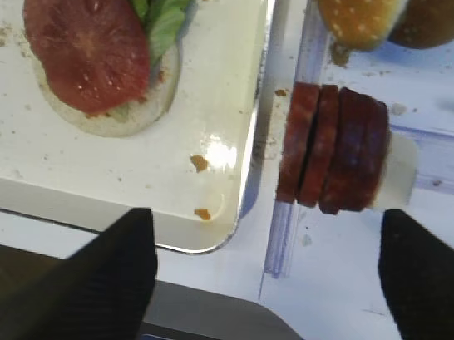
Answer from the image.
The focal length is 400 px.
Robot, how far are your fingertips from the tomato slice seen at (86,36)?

Approximately 15.8 cm.

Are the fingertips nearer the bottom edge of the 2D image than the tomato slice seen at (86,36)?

Yes.

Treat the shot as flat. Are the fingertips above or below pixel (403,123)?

Below.

